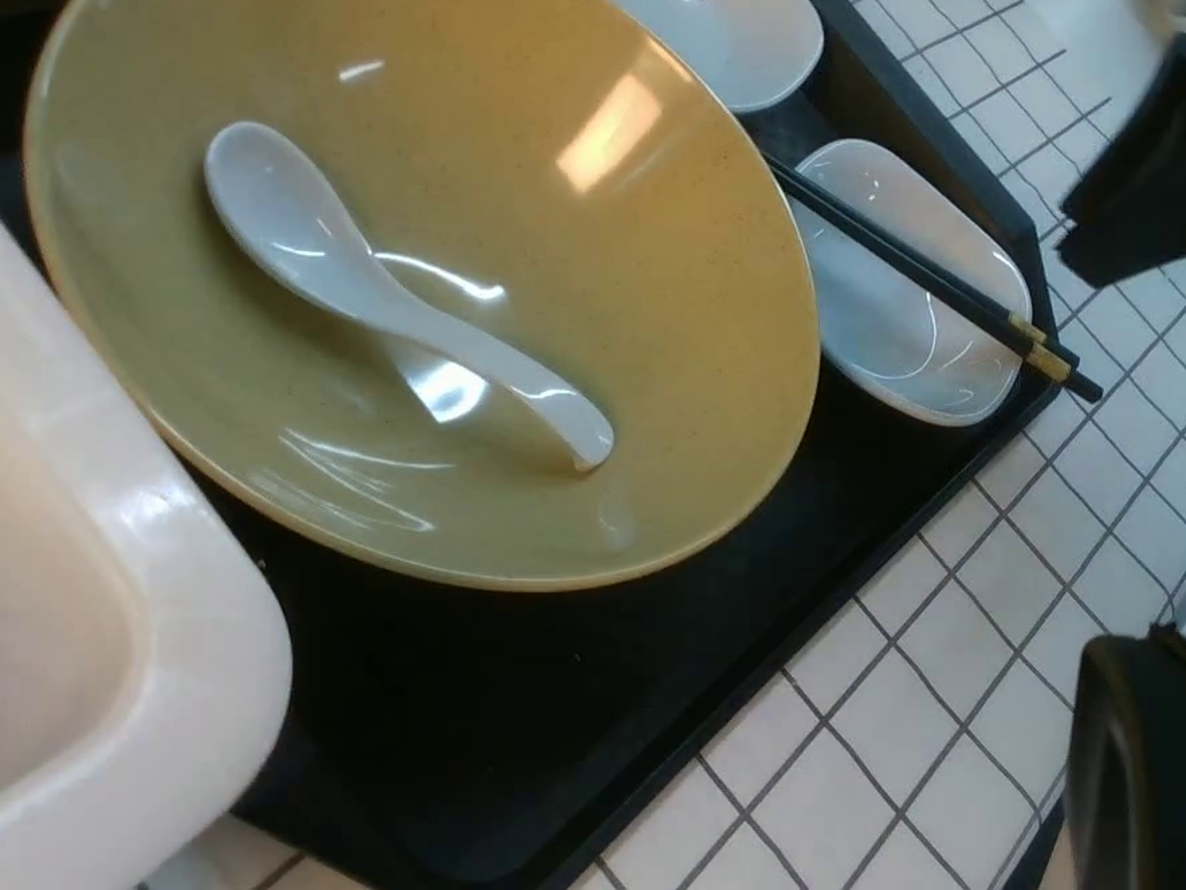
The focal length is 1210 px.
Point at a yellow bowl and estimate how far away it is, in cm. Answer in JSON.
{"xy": [541, 163], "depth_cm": 42.4}
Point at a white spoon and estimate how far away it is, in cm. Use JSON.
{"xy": [283, 214], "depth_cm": 36.8}
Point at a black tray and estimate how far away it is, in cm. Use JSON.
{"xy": [498, 717], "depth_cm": 36.3}
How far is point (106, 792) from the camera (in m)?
0.17
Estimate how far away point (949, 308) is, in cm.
53.1
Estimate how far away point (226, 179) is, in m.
0.35
